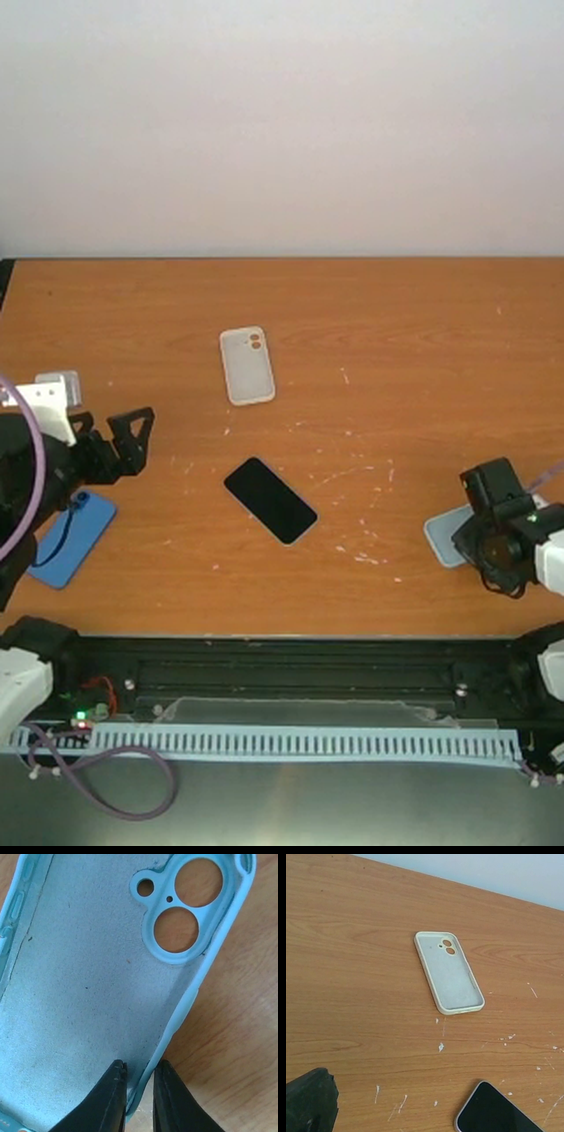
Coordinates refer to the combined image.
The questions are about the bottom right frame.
Prompt: Which way and how far, horizontally and vertically, to line the fingers up with the phone near x=506, y=1128?
Response: Right 4.0 cm, then down 23.6 cm

Prompt: The white case near x=448, y=971 — how far ahead of the fingertips along the approach axis?
Response: About 35.2 cm

Prompt: How far left or right of the fingertips is the white case near x=448, y=971?
Response: Left 3.9 cm

